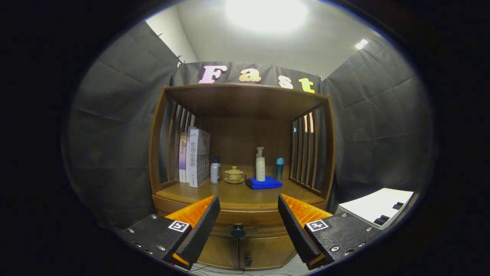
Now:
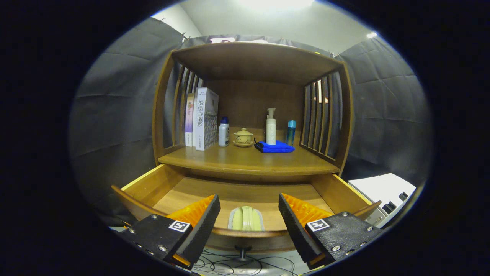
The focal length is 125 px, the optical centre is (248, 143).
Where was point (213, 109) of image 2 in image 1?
[205, 149]
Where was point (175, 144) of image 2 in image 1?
[170, 180]
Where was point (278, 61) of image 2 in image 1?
[265, 102]
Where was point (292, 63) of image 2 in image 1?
[278, 102]
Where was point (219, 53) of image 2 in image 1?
[209, 94]
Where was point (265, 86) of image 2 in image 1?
[254, 124]
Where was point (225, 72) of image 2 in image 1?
[216, 110]
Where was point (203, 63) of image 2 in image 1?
[195, 102]
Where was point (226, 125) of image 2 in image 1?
[217, 165]
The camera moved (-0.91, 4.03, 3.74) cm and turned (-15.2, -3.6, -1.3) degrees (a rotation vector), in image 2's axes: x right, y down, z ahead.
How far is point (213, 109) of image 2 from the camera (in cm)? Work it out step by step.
Same point in image 1: (205, 149)
Lens distortion: too large to triangulate
Depth ≈ 48.8 cm
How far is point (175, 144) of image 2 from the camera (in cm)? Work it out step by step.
Same point in image 1: (170, 180)
Lens distortion: too large to triangulate
Depth ≈ 38.9 cm
